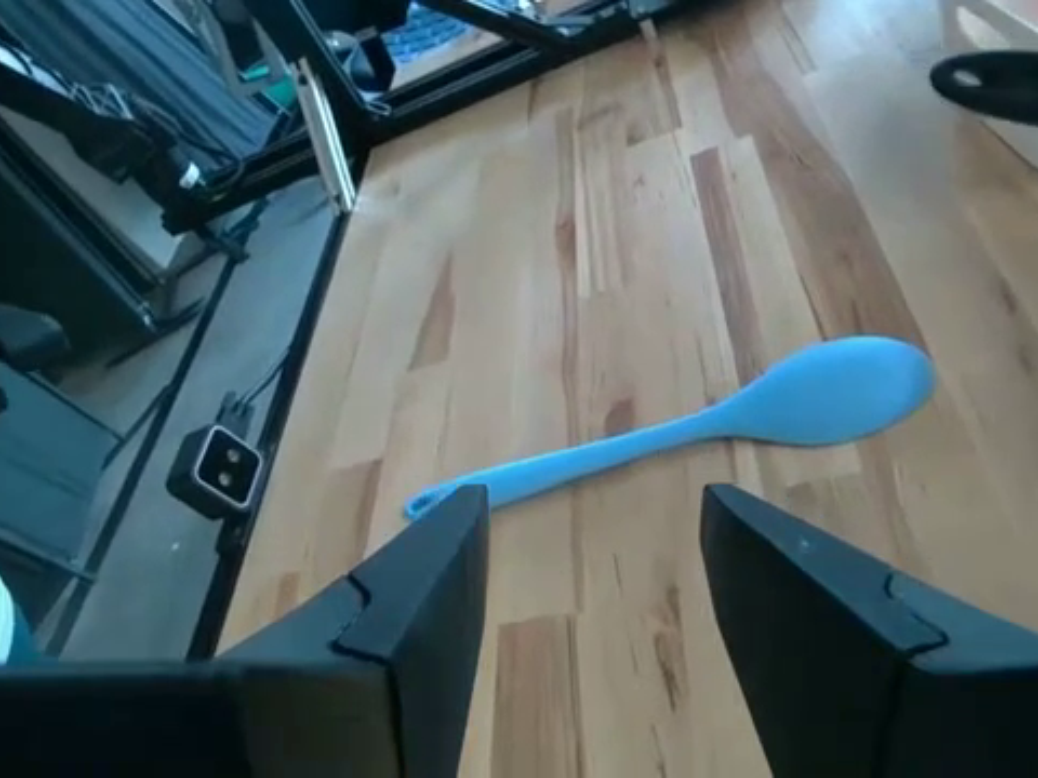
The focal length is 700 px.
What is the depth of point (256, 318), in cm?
248.4
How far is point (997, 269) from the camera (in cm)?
33.8
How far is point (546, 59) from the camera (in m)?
0.677
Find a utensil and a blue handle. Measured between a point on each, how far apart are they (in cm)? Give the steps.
Utensil: pixel (850, 385), depth ≈ 32.6 cm
Blue handle: pixel (517, 478), depth ≈ 37.3 cm
Offset in the image plane ≈ 16.4 cm
Depth offset = 37.3 − 32.6 = 4.7 cm
Straight-line distance = √(offset in the image plane² + depth offset²) = √(16.4² + 4.7²) = 17.1 cm
